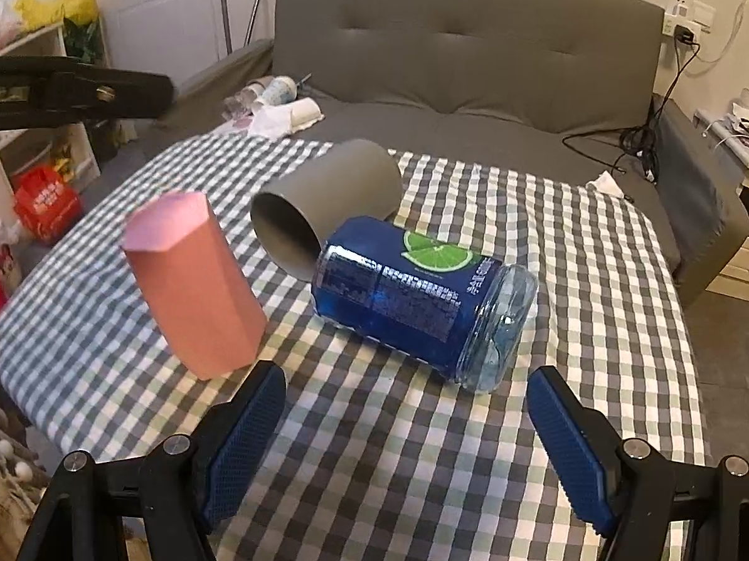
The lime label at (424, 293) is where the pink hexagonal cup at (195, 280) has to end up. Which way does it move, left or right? right
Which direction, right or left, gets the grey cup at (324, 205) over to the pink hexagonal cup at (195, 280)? left
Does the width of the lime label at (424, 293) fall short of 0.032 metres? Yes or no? no
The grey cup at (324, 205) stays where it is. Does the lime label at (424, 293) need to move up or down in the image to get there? up
